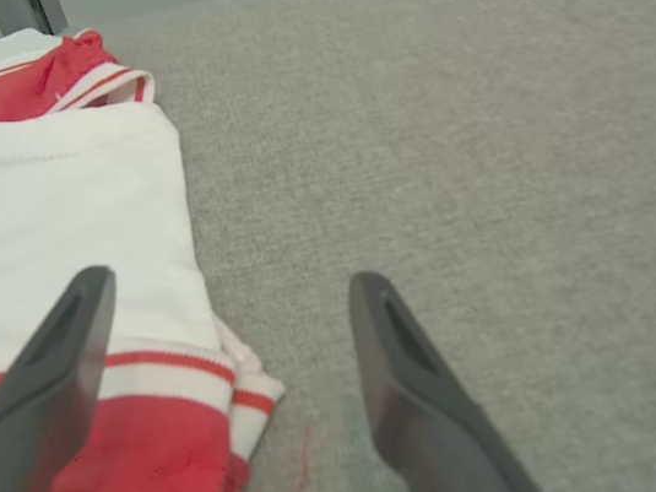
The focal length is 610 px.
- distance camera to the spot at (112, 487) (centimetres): 10.4
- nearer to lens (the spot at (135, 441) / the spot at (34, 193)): spot at (135, 441)
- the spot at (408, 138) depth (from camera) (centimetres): 19.0
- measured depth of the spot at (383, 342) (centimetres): 9.2
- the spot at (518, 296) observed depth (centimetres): 14.5
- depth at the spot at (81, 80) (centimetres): 21.1
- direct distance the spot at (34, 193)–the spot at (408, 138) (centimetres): 11.4
